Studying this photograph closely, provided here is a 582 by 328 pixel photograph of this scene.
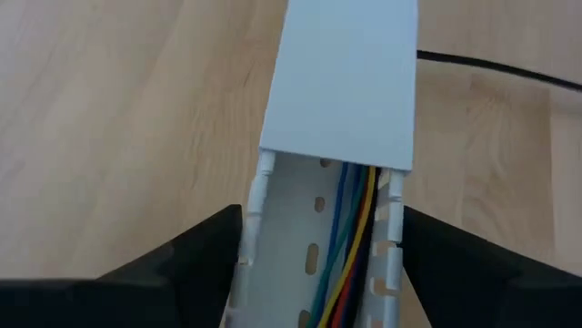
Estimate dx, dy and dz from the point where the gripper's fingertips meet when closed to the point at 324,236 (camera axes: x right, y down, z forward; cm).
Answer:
(0.2, 0.9, 0.8)

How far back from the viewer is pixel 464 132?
157 mm

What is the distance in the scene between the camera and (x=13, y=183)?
14.5 centimetres

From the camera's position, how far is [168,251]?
0.224ft

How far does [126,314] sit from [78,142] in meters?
0.144

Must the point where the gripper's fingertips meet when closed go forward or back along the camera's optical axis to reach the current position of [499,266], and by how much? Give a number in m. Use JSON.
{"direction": "back", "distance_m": 0.047}

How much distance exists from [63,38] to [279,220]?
0.168 meters

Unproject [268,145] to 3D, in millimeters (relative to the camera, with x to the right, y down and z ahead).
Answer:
(-8, -7, 93)

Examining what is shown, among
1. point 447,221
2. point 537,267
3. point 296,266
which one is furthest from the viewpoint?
point 447,221

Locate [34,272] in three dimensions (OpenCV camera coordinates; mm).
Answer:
(-118, 48, 133)

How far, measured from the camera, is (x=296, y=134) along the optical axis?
95 mm

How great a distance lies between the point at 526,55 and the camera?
17.3 cm

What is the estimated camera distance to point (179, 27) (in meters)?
0.174

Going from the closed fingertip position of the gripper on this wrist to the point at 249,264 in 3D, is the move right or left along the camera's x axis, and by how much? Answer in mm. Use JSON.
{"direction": "left", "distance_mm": 23}

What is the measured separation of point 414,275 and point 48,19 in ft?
0.768

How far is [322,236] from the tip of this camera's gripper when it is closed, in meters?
0.012

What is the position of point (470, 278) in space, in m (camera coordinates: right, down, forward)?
(0.041, 0.026, 0.068)

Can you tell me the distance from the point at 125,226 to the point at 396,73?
5.38 inches

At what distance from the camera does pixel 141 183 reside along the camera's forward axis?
5.75 inches

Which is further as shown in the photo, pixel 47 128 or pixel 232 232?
pixel 47 128

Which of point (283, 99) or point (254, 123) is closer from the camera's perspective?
point (283, 99)

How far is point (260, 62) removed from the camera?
6.62 inches

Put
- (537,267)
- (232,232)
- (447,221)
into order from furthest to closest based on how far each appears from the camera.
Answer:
(447,221), (232,232), (537,267)

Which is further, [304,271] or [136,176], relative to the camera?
[136,176]

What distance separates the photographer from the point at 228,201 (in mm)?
144

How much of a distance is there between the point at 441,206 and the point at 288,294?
87 millimetres

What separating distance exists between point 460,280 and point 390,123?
0.050m
